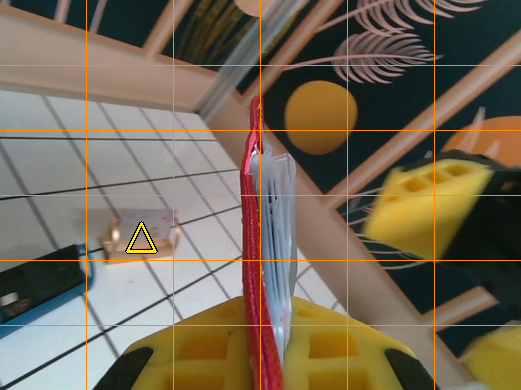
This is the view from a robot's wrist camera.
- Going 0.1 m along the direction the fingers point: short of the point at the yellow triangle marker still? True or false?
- true
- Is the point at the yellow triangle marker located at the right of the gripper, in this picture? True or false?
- false
